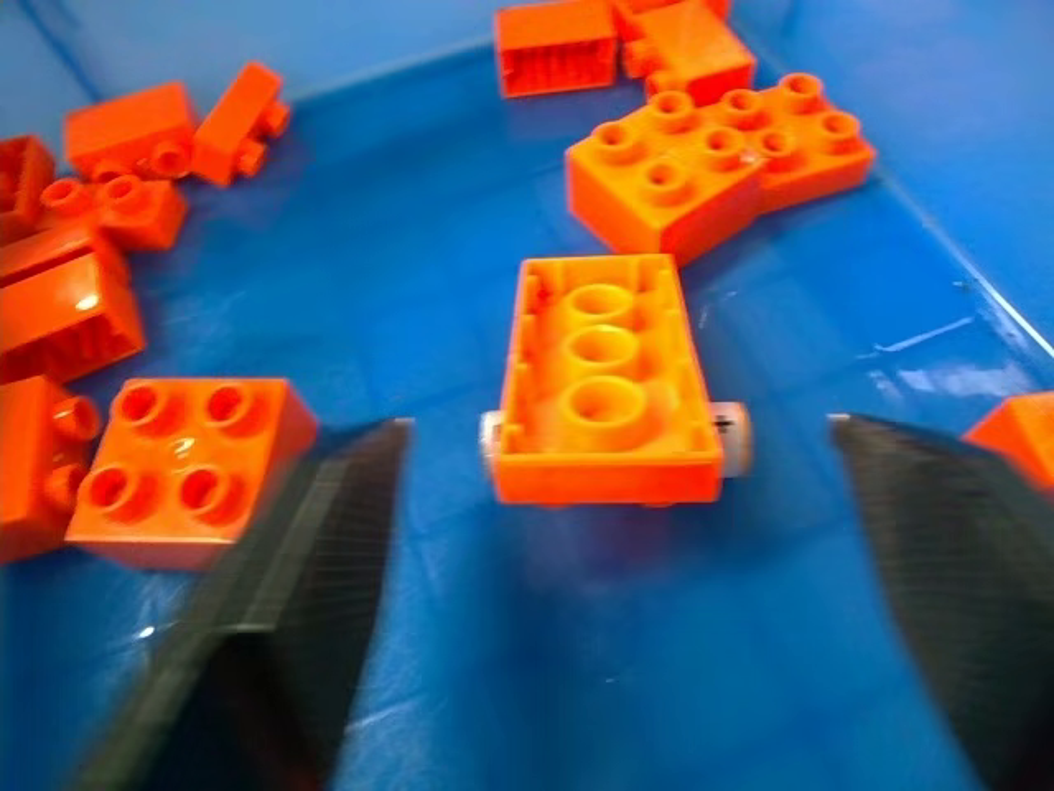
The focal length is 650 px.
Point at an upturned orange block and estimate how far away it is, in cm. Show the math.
Location: (606, 376)
Edge pixels: (506, 379), (704, 379)
Span in the image = 704 − 506 = 198 px
Real span ≈ 3.2 cm
Distance from the camera = focal length × real span ÷ span in the image = 650 × 3.2 ÷ 198 = 10.5 cm
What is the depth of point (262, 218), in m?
0.166
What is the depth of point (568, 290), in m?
0.129
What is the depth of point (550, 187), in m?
0.165
